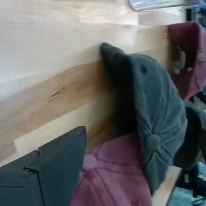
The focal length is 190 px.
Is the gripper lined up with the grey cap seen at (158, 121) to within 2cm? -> no
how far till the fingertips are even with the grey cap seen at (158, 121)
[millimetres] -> Estimated 78mm.
